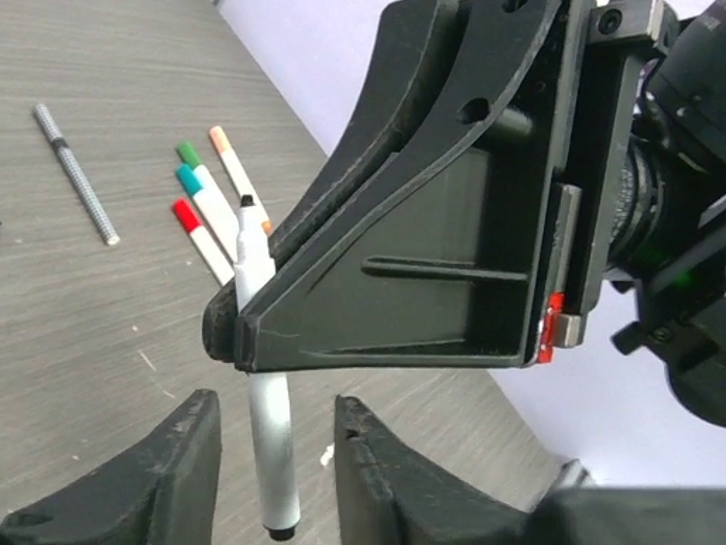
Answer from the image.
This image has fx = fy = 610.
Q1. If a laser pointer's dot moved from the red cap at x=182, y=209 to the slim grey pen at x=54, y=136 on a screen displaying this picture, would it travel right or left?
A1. left

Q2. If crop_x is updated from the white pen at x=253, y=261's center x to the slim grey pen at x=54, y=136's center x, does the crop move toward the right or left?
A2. left

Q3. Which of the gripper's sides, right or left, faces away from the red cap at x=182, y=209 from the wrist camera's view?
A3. right

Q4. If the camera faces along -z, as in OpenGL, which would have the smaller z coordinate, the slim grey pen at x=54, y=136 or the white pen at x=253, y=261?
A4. the slim grey pen

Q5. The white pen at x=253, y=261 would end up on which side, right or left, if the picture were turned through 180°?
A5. right

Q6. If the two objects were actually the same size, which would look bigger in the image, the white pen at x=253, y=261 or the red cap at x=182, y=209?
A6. the white pen

